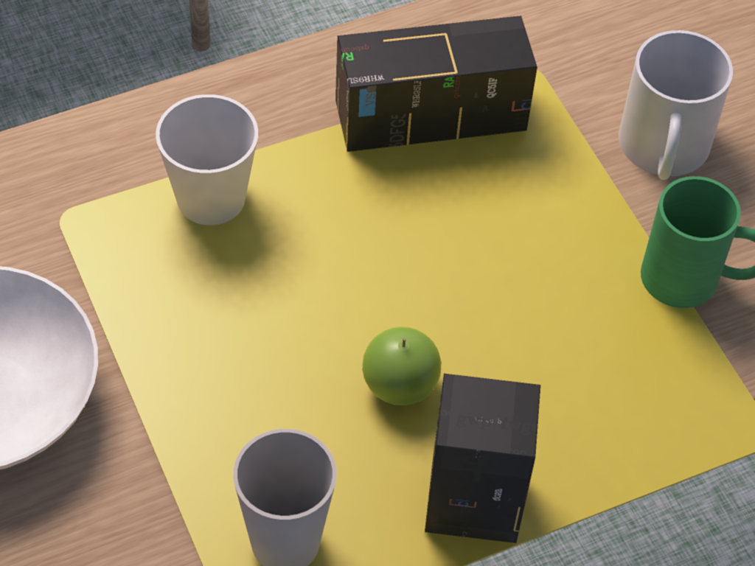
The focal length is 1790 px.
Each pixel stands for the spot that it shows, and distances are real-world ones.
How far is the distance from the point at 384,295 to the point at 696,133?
0.313 metres

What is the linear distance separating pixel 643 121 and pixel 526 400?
37.2 cm

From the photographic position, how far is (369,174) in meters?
1.605

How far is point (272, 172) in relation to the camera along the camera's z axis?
1.602 m

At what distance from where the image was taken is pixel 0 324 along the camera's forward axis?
148.5 centimetres

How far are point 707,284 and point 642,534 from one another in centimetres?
80.2

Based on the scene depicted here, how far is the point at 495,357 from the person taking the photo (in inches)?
58.94

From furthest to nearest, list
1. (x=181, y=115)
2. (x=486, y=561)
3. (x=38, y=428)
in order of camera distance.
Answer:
(x=486, y=561), (x=181, y=115), (x=38, y=428)

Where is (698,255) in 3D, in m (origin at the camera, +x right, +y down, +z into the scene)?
(0.264, -0.023, 1.471)

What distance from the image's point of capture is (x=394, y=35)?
1584mm

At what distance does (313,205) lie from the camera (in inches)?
62.28

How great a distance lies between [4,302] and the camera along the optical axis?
1484mm

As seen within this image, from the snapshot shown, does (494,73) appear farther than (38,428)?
Yes

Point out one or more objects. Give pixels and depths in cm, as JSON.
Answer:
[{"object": "box", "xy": [434, 82], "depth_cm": 156.2}]

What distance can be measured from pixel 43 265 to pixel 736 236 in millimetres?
587

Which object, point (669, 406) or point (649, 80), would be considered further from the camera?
point (649, 80)

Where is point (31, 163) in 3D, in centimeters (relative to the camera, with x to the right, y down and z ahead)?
(-30.9, -10.7, 160.1)

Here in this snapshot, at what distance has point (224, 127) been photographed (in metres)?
1.555
